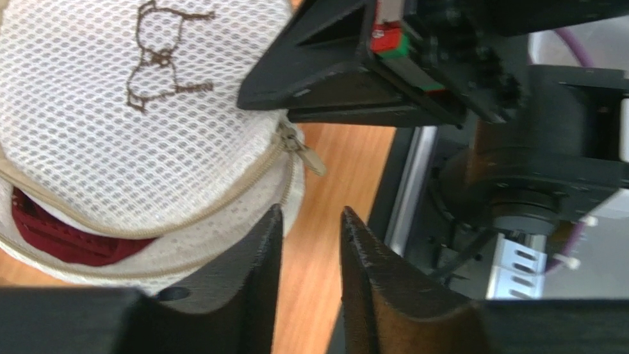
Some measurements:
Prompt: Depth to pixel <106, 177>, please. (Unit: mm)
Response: 164

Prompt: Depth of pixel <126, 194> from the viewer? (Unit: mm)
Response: 164

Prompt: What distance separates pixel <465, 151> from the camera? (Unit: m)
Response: 0.293

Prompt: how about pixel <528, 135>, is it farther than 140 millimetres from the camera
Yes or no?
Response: yes

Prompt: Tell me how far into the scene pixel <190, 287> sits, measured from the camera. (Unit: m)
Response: 0.080

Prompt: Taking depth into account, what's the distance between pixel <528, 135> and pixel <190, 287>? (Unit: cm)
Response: 19.1

